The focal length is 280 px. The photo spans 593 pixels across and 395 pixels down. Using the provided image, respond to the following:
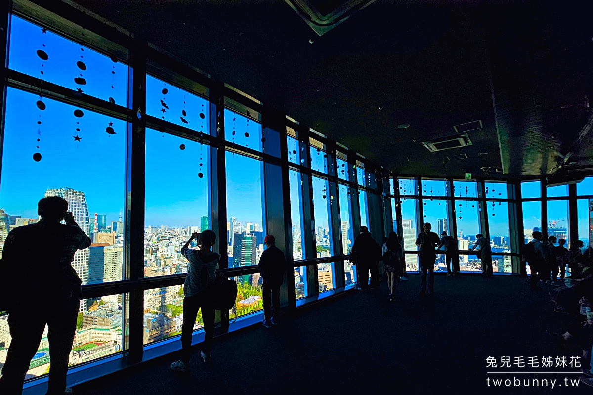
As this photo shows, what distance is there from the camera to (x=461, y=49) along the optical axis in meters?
3.38

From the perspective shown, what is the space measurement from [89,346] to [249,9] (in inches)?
152

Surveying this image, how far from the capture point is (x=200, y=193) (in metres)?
4.09

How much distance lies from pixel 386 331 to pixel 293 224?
257cm

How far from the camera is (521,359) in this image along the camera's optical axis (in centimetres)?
312

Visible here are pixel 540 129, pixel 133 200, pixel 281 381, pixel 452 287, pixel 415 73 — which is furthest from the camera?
pixel 452 287

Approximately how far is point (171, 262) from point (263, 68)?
9.43ft

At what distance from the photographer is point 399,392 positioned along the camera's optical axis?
2.49 meters

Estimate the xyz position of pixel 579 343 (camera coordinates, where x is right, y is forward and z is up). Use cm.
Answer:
(277, 276, -143)

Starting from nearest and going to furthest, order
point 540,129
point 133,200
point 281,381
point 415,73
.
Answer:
point 281,381 < point 133,200 < point 415,73 < point 540,129

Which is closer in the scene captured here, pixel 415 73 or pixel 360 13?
pixel 360 13

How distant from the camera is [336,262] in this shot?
6980 mm

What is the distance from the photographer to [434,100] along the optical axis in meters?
4.69

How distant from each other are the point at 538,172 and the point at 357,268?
7515mm

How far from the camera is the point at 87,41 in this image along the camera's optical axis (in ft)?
10.6

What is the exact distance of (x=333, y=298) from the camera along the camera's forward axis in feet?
19.7

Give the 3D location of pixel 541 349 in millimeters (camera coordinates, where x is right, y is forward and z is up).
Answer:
(2917, 3361, -1813)

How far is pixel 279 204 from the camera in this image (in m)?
5.25

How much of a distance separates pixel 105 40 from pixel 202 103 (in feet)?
4.46

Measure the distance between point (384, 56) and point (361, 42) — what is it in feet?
1.43

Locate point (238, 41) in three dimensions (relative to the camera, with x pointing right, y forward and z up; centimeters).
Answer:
(-69, 337, 186)

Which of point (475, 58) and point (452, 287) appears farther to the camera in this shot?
point (452, 287)

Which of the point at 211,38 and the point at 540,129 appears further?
the point at 540,129
